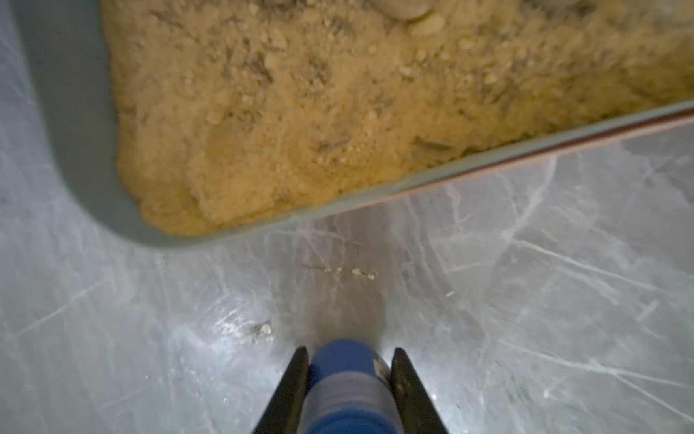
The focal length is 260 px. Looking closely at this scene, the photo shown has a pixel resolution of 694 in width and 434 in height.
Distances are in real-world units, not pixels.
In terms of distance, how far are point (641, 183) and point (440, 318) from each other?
94 mm

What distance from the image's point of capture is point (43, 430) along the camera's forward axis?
0.108 meters

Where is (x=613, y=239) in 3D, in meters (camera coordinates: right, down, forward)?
(0.108, 0.009, 0.107)

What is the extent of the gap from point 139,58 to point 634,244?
179 mm

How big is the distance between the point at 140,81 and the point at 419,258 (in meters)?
0.100

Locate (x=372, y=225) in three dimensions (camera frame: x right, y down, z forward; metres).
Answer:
(0.010, 0.003, 0.103)

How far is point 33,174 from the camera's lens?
9.7 centimetres

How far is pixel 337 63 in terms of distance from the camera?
0.068 m

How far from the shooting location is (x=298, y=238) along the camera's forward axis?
0.338 feet

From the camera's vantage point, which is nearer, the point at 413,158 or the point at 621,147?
the point at 413,158

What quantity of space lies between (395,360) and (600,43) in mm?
98

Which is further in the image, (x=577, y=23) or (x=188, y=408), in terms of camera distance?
(x=188, y=408)

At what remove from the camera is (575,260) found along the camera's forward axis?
0.353ft

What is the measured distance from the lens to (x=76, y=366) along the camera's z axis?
105mm

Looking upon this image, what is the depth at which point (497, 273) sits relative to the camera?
10.7 cm

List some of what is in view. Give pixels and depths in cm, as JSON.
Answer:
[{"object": "sand tray", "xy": [80, 147], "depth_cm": 5.4}, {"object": "floor", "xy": [538, 311], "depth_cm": 10.9}, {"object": "blue paint can", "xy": [348, 397], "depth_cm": 7.4}]

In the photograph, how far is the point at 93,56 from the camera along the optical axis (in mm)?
60
